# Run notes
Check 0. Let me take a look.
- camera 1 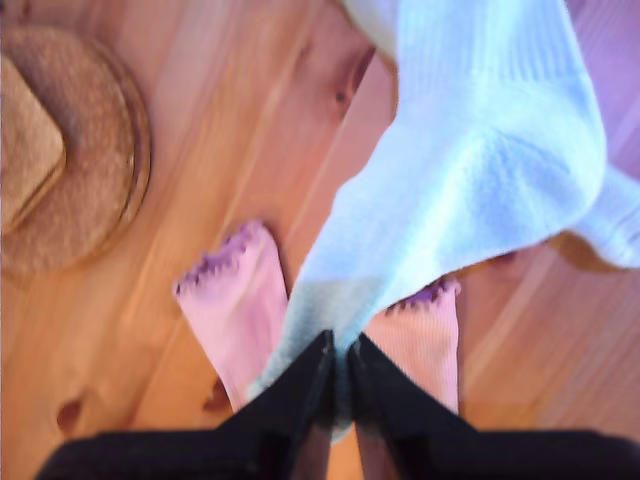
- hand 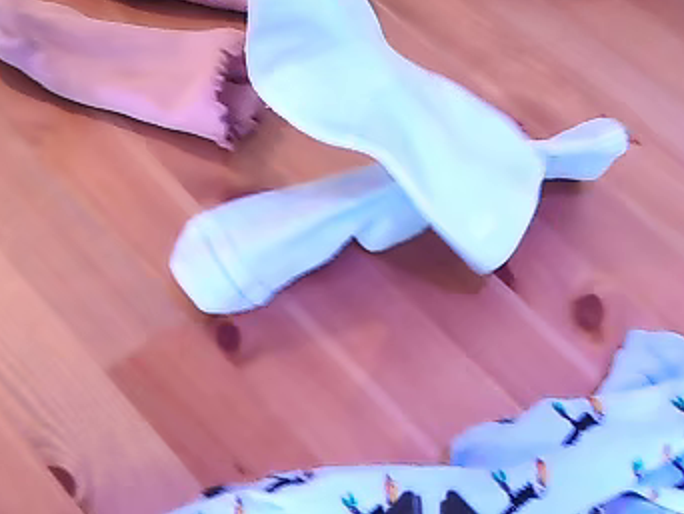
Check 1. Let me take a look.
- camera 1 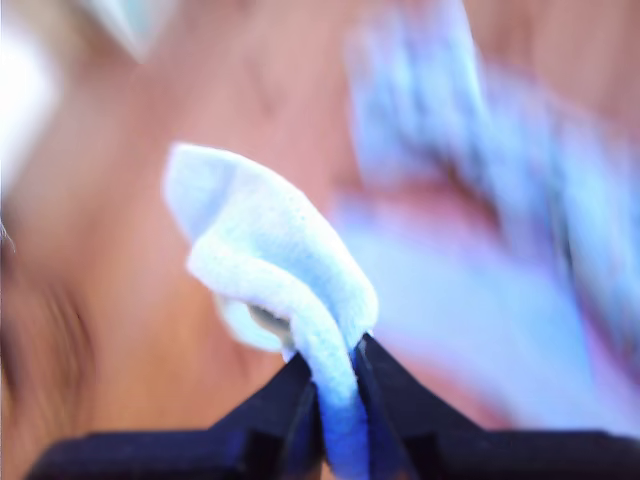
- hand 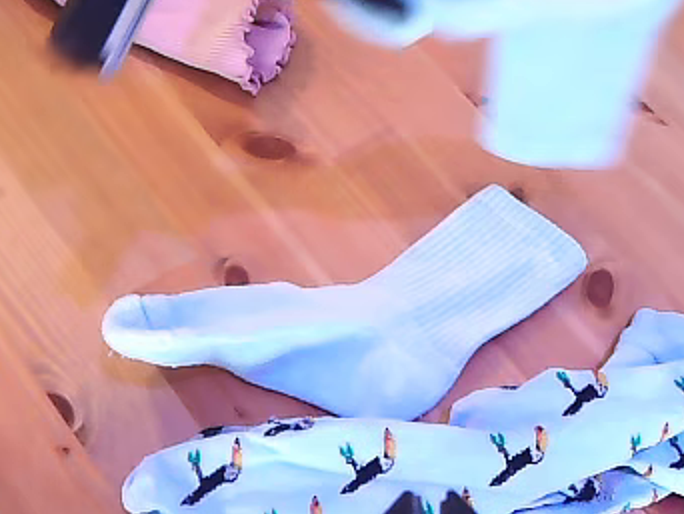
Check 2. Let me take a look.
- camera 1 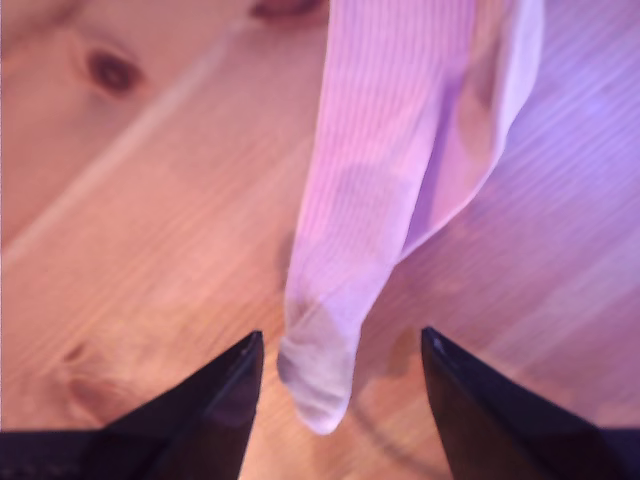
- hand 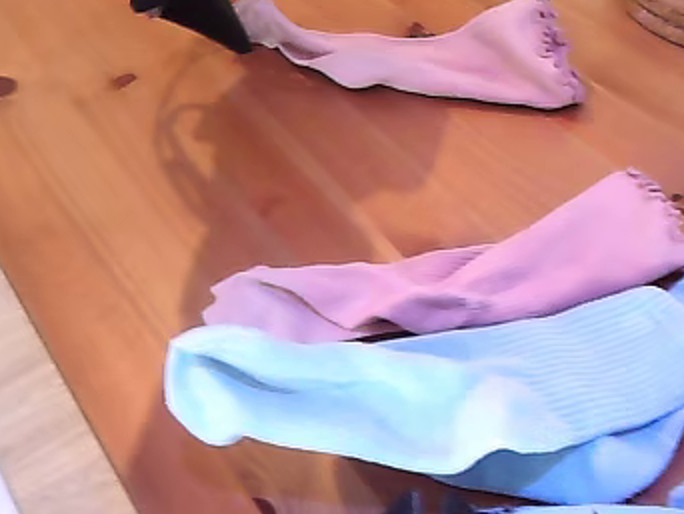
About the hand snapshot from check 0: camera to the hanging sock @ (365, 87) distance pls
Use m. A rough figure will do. 0.39 m
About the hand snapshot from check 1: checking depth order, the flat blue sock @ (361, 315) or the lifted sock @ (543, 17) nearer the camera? the lifted sock
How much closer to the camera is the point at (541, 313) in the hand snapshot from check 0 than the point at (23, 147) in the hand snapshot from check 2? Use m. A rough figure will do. 0.13 m
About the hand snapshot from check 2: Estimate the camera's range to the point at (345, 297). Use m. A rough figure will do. 0.43 m
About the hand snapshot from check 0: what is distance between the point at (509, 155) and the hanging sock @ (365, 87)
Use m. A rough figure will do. 0.08 m
